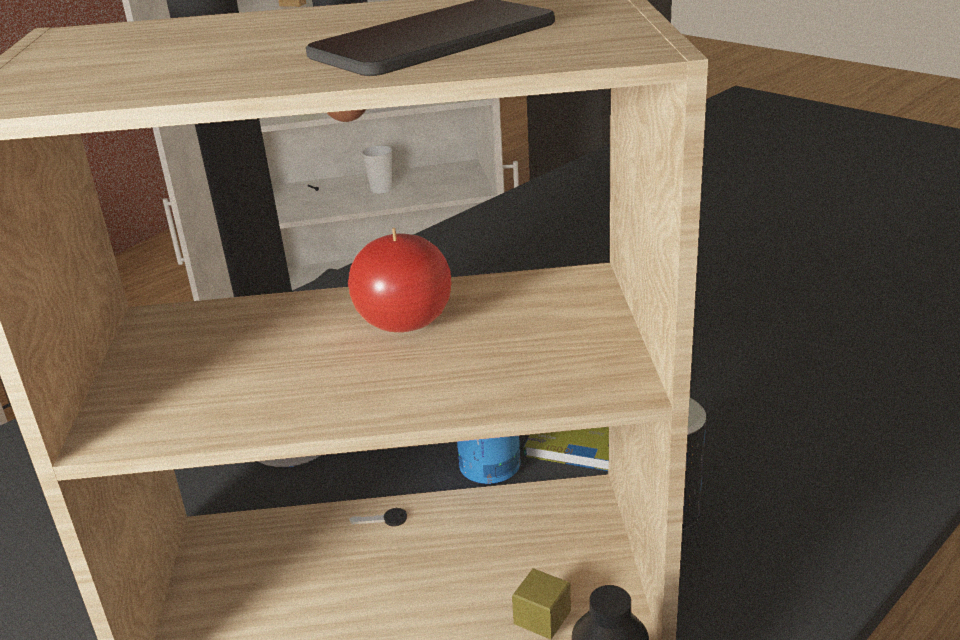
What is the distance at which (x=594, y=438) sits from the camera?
3.438 feet

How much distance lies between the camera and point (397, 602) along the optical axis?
0.866 metres

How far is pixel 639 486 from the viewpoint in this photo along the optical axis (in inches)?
32.90

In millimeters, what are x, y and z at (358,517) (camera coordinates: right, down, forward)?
(-119, 193, 961)

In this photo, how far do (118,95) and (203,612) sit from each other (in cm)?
49.1

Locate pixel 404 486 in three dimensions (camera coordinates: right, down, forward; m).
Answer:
(-0.079, 0.173, 1.021)

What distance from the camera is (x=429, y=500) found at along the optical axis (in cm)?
98.2

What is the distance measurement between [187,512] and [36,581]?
0.151m

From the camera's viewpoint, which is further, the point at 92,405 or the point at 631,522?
the point at 631,522

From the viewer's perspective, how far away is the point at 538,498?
38.35 inches

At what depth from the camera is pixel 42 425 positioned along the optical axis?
0.658 m

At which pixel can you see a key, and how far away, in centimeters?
(388, 518), 95.7 centimeters

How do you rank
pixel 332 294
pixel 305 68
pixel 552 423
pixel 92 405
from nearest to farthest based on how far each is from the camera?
pixel 305 68 < pixel 552 423 < pixel 92 405 < pixel 332 294

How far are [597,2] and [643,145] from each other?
0.108 meters

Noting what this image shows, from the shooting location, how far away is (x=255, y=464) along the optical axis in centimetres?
106.8

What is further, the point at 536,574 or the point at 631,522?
the point at 631,522

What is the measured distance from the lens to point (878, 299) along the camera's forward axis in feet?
4.230

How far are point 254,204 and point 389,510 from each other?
32.4cm
